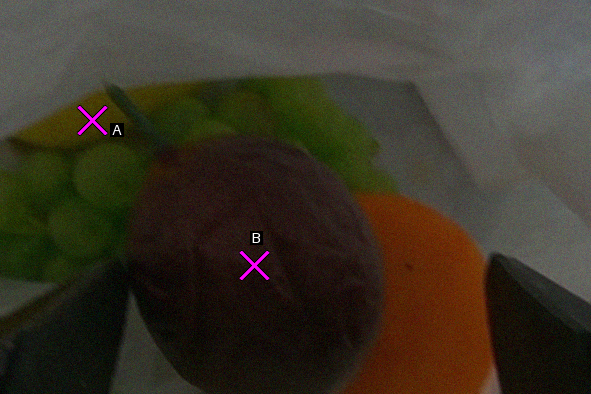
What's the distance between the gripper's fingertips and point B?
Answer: 2.2 centimetres
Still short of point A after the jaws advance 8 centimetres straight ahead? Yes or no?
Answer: no
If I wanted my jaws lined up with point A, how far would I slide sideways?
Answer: 5.9 centimetres to the left
